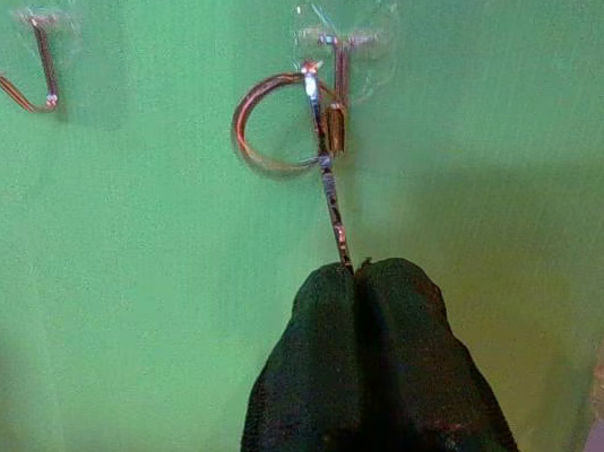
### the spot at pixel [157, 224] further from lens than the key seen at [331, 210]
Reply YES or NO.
YES

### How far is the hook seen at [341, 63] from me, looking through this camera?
It's roughly 10.7 cm from the lens.

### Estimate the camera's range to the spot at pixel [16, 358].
About 21.2 cm.

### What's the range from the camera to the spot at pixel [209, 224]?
Its depth is about 13.8 cm.

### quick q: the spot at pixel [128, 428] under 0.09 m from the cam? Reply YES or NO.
NO

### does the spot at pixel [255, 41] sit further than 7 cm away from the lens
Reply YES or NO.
YES

